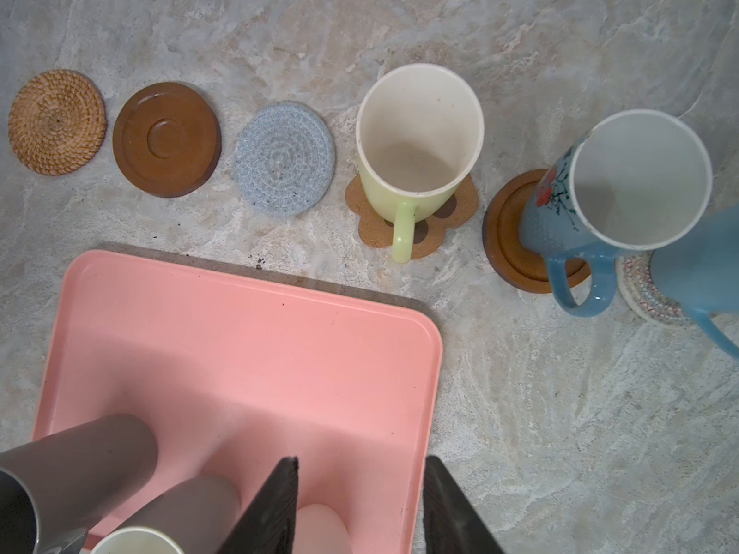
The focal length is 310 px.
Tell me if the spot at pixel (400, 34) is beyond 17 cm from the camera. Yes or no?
Yes
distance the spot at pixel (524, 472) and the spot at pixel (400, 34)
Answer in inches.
16.7 in
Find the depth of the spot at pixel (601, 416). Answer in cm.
29.6 cm
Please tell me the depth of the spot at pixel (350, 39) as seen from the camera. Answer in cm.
34.0 cm
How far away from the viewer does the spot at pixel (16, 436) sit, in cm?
29.1 cm
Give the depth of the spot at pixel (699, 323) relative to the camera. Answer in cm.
27.1 cm
